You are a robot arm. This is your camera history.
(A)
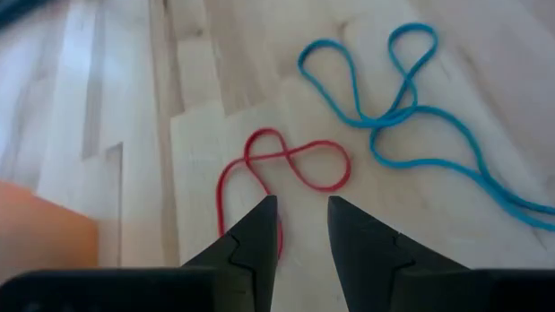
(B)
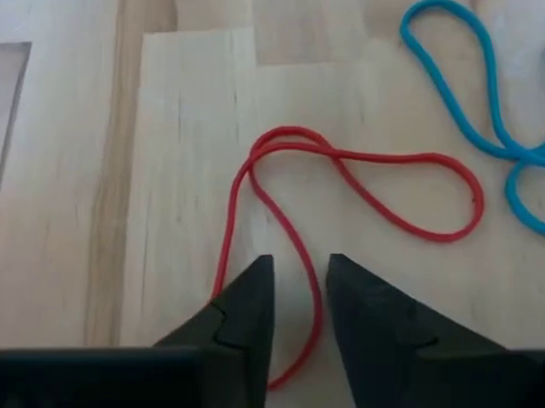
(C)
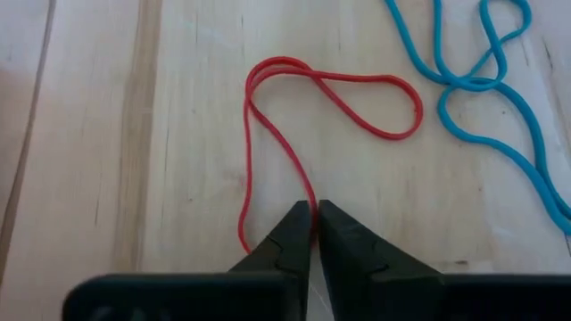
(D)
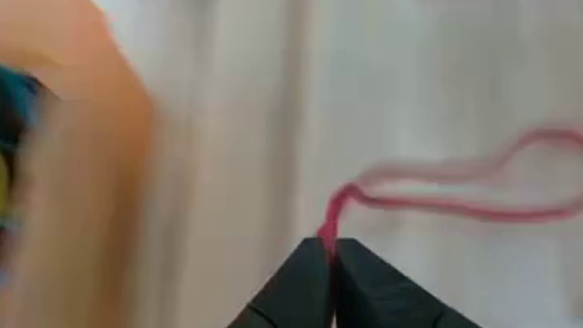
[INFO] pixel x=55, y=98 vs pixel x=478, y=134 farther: pixel x=478, y=134
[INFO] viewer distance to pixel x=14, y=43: 8.2 inches
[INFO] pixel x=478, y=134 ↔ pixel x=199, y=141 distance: 4.2 inches
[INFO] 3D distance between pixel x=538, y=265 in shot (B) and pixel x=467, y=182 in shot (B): 1.2 inches
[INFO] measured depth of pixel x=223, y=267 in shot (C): 3.9 inches
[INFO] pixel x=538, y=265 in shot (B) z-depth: 4.1 inches
